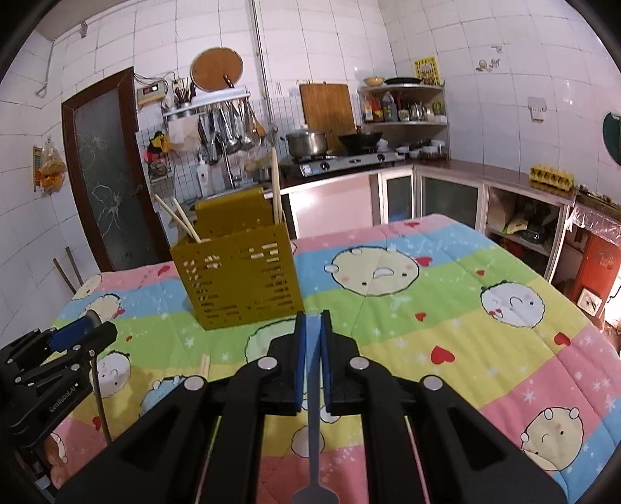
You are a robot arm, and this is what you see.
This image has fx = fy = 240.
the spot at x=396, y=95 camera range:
1601 mm
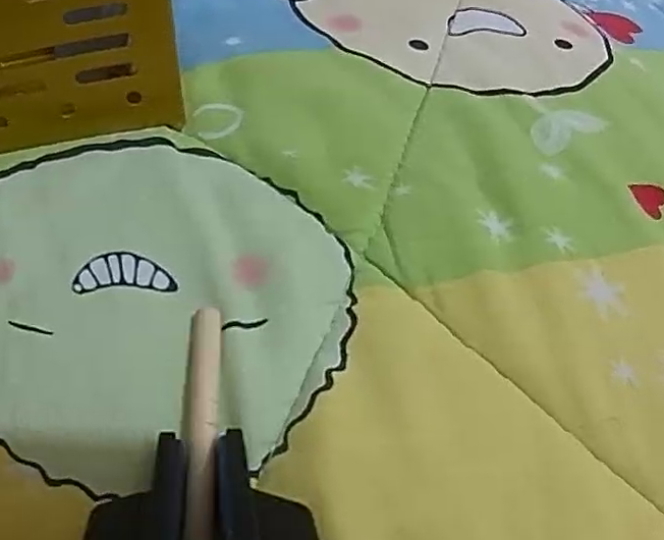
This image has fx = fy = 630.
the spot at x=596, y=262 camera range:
163 mm
